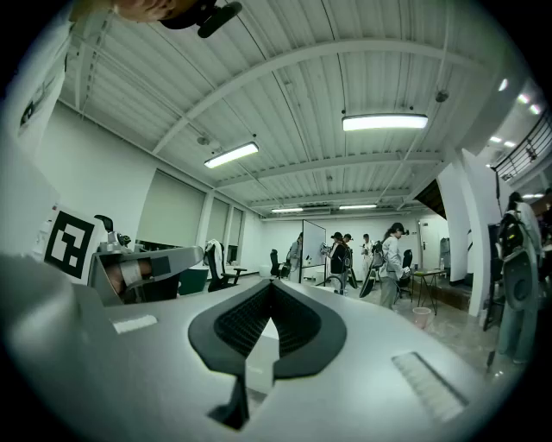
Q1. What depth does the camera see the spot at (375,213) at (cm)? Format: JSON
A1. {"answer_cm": 400.0}

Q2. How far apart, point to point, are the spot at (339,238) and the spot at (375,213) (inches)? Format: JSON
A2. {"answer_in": 103.4}

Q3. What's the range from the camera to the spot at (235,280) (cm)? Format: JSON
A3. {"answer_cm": 205.3}

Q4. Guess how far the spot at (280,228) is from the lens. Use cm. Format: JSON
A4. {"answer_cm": 522.8}

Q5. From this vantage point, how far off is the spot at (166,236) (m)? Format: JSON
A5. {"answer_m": 2.586}

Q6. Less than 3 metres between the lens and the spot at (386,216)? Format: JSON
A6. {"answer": false}

